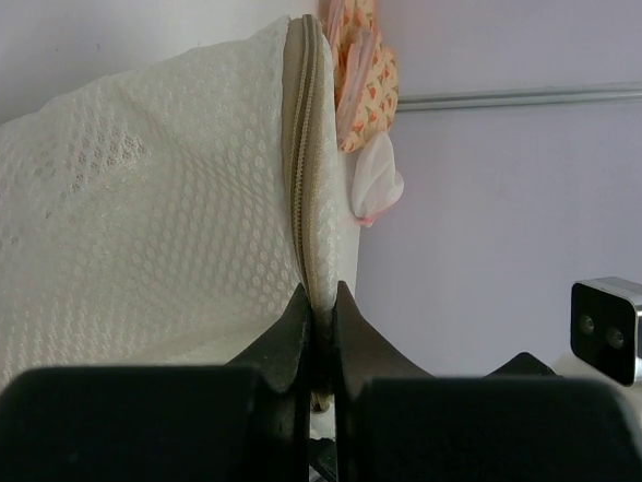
Input: Report the depth value at the surface at x=81, y=24. Report lengths in centimeters. Reply in plain English.
Output: The camera's distance to the surface at x=81, y=24 comes out to 20.6 centimeters.
Input: The surface at x=512, y=138 and the surface at x=340, y=294: which is further from the camera? Reply in plain English.
Output: Between the surface at x=512, y=138 and the surface at x=340, y=294, the object deeper in the scene is the surface at x=512, y=138.
Input: camera to the surface at x=489, y=63 longer than camera to the surface at x=318, y=247? True or false?
Output: true
Input: depth from camera for the surface at x=138, y=22
Report lengths in centimeters. Reply in plain English.
Output: From the look of it, the surface at x=138, y=22 is 24.2 centimeters from the camera.
